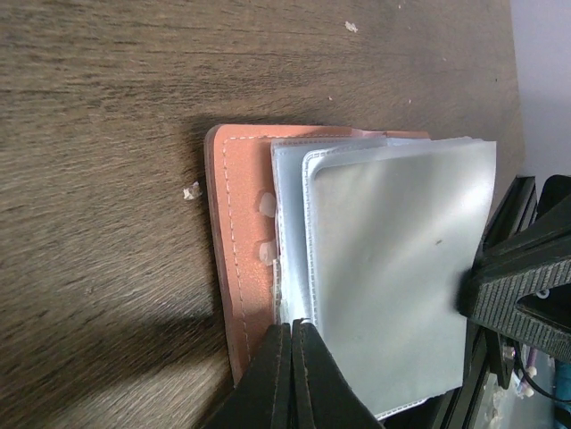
| lens-to-spot at pixel (x=220, y=229) distance | 8.2 cm |
| depth to the spot at pixel (x=282, y=209) | 8.9 cm |
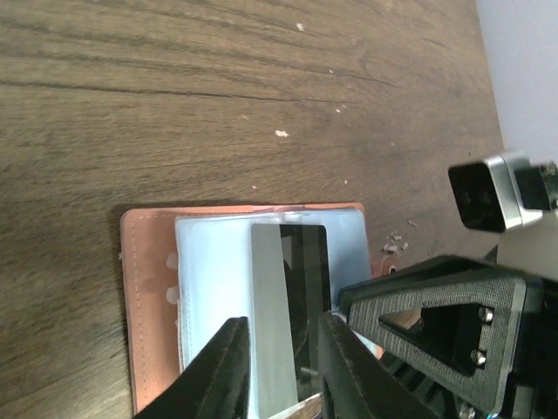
| lens-to-spot at pixel (x=343, y=266) distance | 19.9 cm |
| depth to the spot at pixel (x=520, y=53) | 52.7 cm |
